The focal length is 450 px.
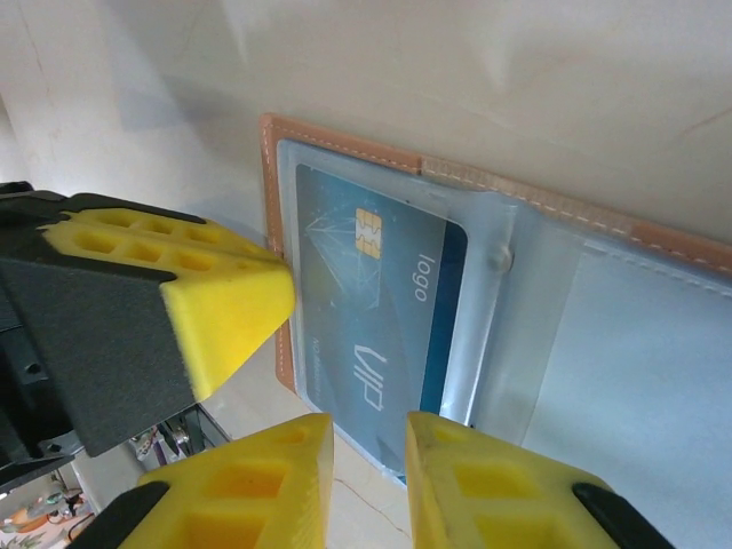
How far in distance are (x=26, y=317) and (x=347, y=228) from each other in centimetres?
7.6

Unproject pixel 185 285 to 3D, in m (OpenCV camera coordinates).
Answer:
(-0.043, 0.003, 0.108)

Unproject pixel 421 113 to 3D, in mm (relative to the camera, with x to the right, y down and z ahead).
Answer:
(12, -34, 96)

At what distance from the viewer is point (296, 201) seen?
12.5cm

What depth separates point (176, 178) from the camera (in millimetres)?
204

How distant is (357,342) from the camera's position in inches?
4.90

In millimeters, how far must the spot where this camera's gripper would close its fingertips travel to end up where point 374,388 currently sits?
32

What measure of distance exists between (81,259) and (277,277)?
0.05 metres

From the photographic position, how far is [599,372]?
2.98 inches

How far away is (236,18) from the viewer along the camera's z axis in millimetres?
131

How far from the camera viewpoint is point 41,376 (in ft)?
0.38

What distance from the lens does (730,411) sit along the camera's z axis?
6.3cm

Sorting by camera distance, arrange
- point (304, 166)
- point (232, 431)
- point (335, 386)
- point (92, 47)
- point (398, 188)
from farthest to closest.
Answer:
point (232, 431), point (92, 47), point (335, 386), point (304, 166), point (398, 188)

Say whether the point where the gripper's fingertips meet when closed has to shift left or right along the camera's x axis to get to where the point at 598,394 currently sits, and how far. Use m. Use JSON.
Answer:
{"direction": "right", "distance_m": 0.039}

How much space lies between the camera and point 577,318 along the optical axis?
7.6cm

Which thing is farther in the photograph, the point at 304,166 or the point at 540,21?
the point at 304,166

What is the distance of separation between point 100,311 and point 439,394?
82 millimetres

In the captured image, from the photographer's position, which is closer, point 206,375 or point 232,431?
point 206,375

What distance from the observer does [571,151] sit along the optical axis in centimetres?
7.6

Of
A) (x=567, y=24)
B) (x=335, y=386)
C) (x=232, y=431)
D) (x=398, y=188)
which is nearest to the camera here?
(x=567, y=24)

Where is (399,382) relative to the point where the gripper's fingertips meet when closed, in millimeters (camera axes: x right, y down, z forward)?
(8, -6, 22)

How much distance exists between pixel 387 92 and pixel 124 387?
0.317 feet

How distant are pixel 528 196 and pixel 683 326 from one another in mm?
33

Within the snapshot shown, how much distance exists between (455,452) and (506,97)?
6.2 cm

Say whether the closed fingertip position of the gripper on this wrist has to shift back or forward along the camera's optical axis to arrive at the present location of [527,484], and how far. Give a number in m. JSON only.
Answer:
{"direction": "back", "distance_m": 0.028}

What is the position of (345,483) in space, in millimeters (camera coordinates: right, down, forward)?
(-7, 87, 186)

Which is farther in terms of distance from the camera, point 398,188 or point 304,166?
point 304,166
